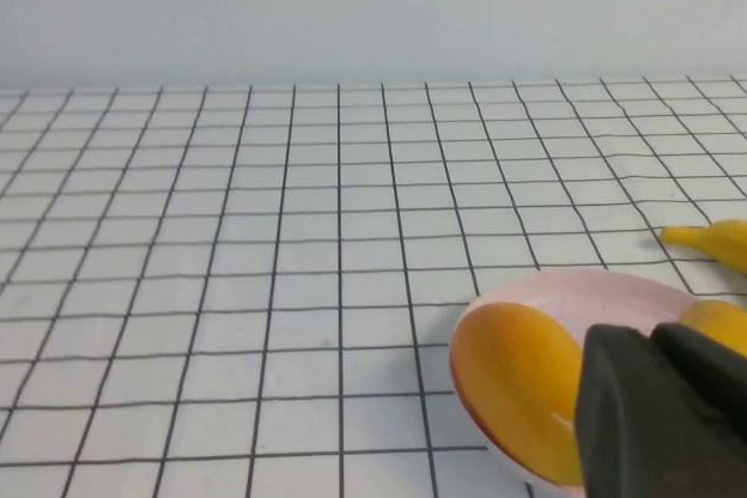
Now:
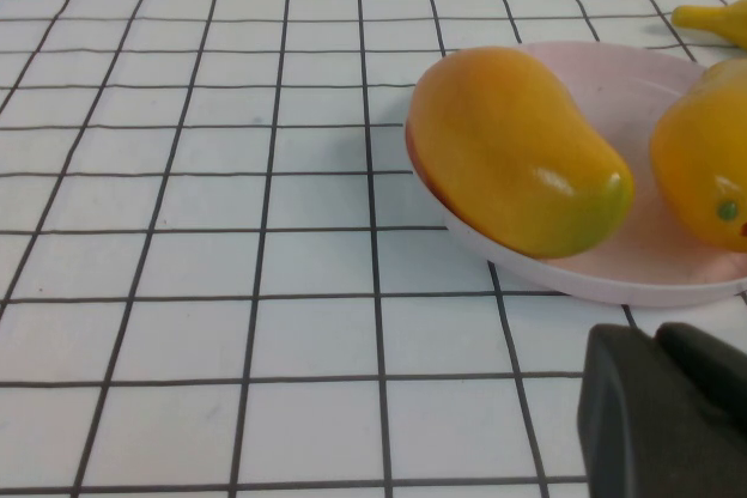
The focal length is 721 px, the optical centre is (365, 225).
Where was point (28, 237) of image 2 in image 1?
[158, 464]
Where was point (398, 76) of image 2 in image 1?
[436, 294]
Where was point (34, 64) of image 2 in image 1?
[140, 290]
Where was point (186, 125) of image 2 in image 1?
[269, 349]
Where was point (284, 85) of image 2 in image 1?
[344, 307]
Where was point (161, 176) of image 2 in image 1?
[255, 401]
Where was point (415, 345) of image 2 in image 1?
out of view
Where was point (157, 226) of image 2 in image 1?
[257, 451]
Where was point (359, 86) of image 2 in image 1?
[406, 306]
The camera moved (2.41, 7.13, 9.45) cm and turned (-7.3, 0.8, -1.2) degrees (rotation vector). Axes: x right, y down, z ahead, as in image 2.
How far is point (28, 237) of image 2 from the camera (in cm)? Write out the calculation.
Same point in image 1: (158, 464)
Lens distortion: small
Without the rotation = (158, 464) rotated by (7.3, -0.8, 1.2) degrees = (150, 362)
Parallax in y = 362 - 237 = 125 px
Pixels from centre = 362 - 225 = 137 px
Depth = (focal length * move down - pixels from centre * move ahead) / parallax = (721 * 7.13 - 137 * 9.45) / 125 = (5140.73 - 1294.65) / 125 = 3846.08 / 125 = 30.8 cm
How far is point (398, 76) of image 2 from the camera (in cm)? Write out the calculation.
Same point in image 1: (436, 294)
Lens distortion: small
Without the rotation = (436, 294) rotated by (7.3, -0.8, 1.2) degrees = (425, 203)
Parallax in y = 203 - 76 = 127 px
Pixels from centre = 203 - 225 = -22 px
Depth = (focal length * move down - pixels from centre * move ahead) / parallax = (721 * 7.13 - (-22) * 9.45) / 127 = (5140.73 - (-207.9)) / 127 = 5348.63 / 127 = 42.1 cm
